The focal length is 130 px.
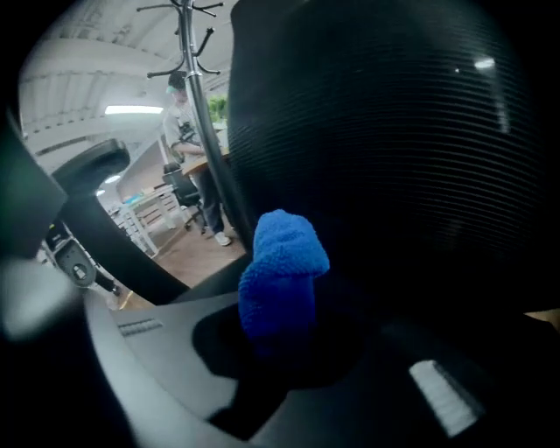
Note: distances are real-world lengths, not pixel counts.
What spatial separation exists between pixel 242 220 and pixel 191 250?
125.2cm

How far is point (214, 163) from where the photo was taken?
1.100ft

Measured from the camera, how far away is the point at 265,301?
2.42 inches

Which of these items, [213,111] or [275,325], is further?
[213,111]

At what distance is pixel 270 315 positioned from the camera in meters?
0.061

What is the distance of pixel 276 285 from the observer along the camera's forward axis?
6.2cm

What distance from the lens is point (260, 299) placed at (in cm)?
6.1

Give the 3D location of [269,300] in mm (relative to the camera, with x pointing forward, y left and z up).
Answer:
(62, 6, -41)

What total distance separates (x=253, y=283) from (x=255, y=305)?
1.3cm

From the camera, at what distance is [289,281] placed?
63 millimetres

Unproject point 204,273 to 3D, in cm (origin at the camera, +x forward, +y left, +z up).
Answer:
(94.4, 62.5, -42.2)

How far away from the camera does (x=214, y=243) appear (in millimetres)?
1314

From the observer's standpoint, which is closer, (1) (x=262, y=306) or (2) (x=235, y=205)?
(1) (x=262, y=306)

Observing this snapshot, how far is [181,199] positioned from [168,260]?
0.999 m

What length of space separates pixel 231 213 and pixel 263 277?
0.385m

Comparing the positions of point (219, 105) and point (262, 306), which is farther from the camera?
point (219, 105)

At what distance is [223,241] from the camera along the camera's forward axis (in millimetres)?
1250

